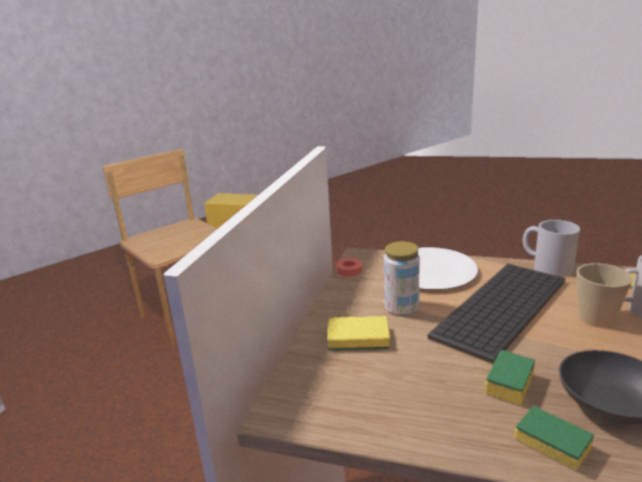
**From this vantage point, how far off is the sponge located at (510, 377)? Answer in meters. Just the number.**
0.808

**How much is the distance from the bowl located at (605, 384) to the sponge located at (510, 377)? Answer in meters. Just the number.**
0.157

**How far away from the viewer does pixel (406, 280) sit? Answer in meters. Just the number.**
1.010

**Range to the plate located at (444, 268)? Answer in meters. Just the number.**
1.216

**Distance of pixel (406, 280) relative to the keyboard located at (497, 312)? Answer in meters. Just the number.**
0.185

